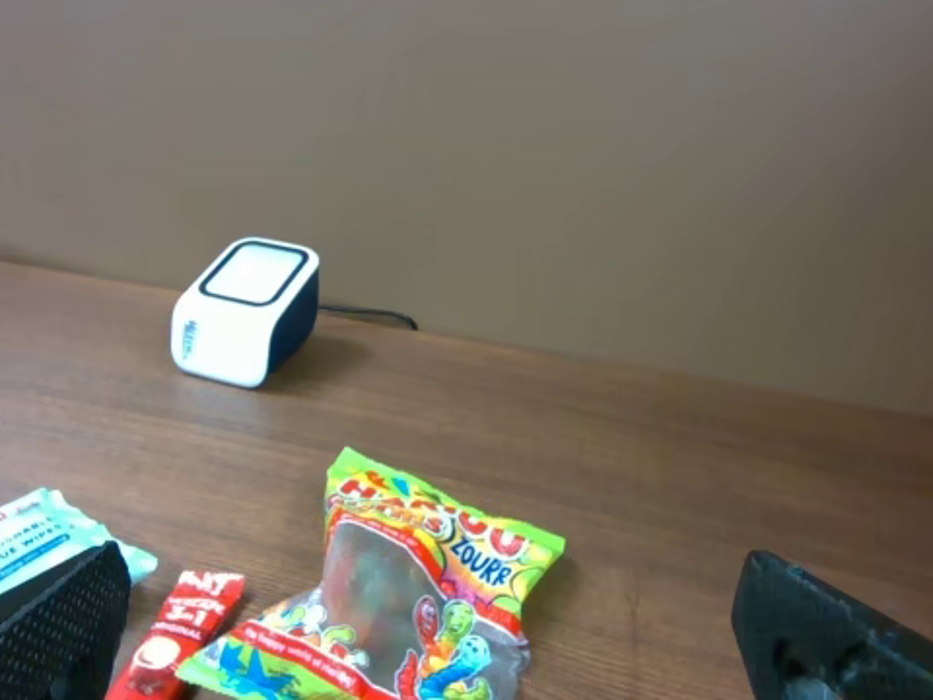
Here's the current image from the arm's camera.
What's the white barcode scanner @ (245, 310)'s width? 10.9 cm
How far does the camera sit from the red stick sachet @ (207, 594)? 30.6 cm
If you measured from the camera, would the white barcode scanner @ (245, 310) or the candy bag @ (401, 632) be closer? the candy bag
